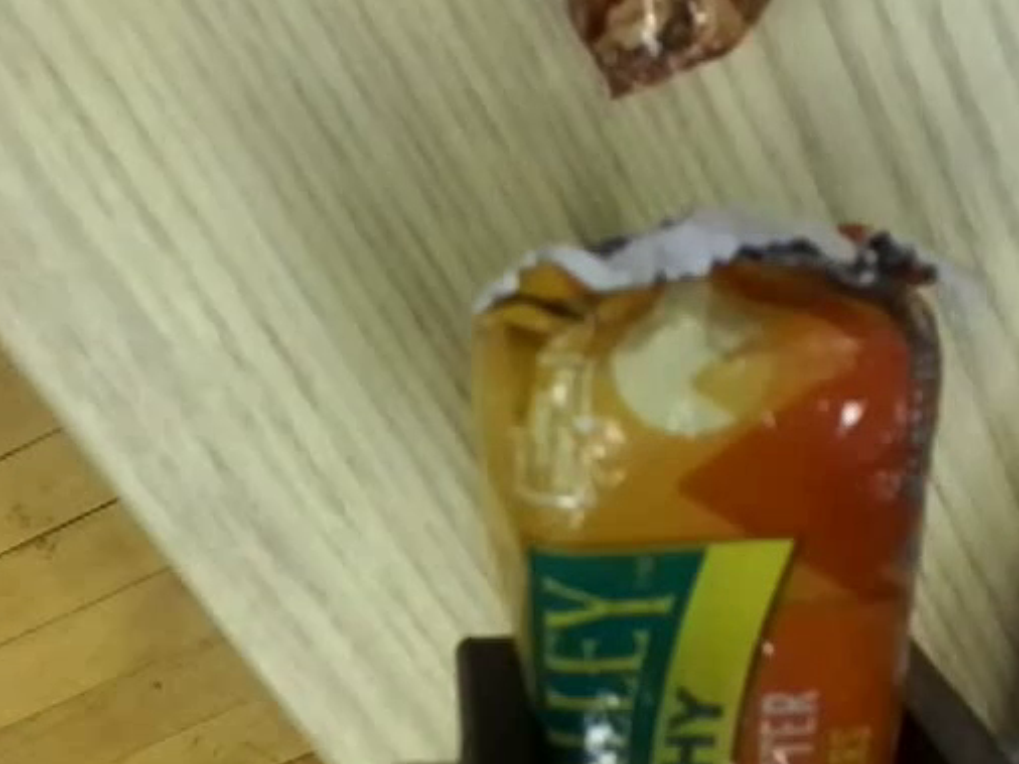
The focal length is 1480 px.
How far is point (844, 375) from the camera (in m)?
0.121
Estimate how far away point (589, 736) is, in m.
0.136
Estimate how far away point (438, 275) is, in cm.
18.2
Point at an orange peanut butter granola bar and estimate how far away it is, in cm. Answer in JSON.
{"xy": [728, 408], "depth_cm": 12.1}
